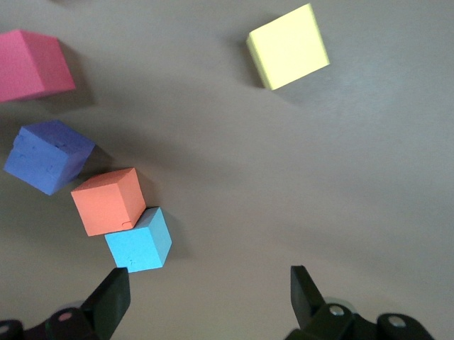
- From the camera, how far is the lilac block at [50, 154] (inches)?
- 12.1 inches
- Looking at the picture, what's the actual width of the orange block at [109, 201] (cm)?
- 8.0 centimeters
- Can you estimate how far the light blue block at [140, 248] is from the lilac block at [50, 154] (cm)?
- 15.3 centimeters
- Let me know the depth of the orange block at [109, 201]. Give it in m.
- 0.325 meters
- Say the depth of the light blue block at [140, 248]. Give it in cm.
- 34.5 centimeters
